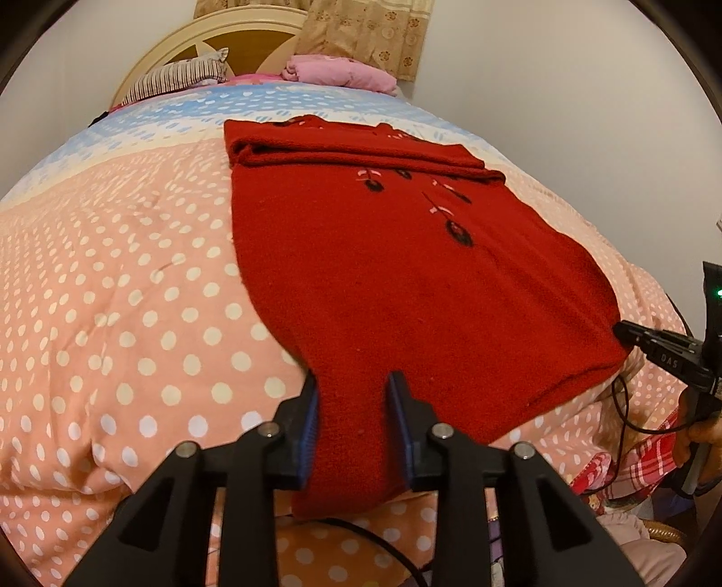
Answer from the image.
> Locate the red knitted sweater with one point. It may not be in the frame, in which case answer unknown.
397,270
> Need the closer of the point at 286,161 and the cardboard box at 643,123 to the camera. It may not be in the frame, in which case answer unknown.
unknown
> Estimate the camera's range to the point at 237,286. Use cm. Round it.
14 cm
